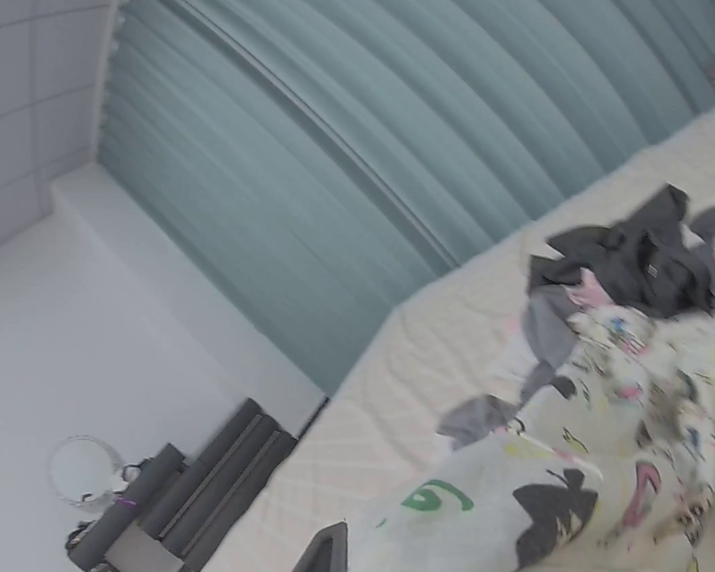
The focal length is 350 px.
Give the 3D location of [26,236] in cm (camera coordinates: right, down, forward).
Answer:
(-274.3, -52.6, 227.1)

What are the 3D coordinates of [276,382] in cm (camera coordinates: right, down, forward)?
(-61.9, 73.2, 259.2)

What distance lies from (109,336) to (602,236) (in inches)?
117.56

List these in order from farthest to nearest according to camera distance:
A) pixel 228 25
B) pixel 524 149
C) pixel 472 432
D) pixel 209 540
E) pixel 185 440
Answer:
pixel 185 440 → pixel 209 540 → pixel 228 25 → pixel 524 149 → pixel 472 432

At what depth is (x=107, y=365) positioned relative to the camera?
2243 millimetres

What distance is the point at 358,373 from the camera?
1.305 meters

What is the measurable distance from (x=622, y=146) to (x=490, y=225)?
2.055 ft

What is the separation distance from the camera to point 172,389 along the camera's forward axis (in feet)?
8.024

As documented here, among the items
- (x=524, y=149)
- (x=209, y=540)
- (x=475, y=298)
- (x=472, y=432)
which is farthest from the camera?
(x=209, y=540)

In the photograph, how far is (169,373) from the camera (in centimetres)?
249.6

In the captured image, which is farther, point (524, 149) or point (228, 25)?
point (228, 25)

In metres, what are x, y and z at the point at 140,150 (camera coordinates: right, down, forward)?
(-1.541, -1.028, 2.262)

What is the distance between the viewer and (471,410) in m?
0.507

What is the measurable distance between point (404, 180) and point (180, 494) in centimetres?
220.4

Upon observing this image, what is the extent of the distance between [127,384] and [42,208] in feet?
5.641

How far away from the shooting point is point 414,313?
140.6cm

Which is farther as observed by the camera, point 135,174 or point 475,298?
point 135,174

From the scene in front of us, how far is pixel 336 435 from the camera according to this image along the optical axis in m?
0.966

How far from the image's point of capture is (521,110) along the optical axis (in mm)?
1229

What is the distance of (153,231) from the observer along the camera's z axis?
259.3cm

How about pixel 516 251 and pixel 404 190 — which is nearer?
pixel 516 251

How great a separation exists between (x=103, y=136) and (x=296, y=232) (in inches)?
75.80

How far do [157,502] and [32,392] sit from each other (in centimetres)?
122.8
